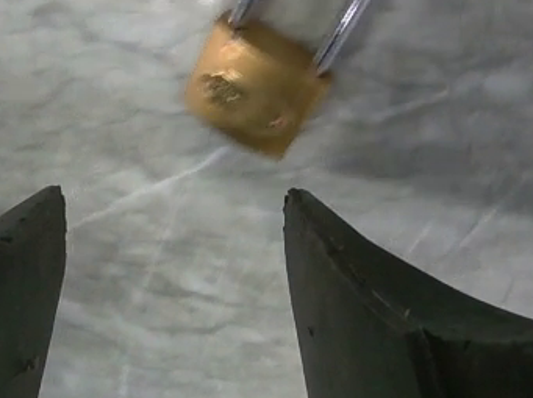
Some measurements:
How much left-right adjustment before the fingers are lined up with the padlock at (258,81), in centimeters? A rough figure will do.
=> Right 2 centimeters.
